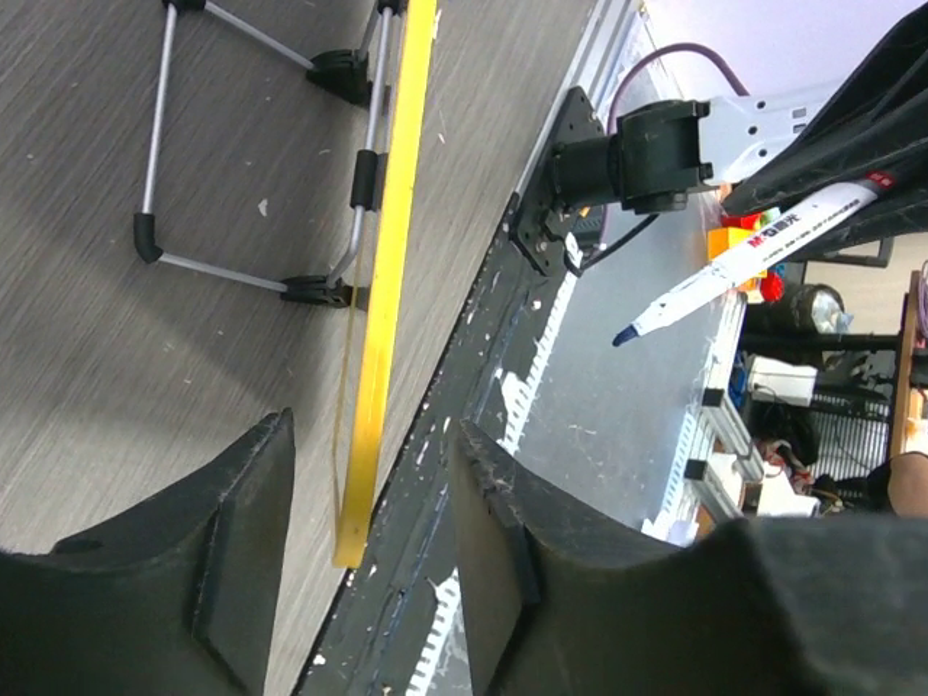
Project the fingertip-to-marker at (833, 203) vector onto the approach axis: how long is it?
5.7cm ahead.

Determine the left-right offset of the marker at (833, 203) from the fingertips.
It comes to 12.6cm to the right.

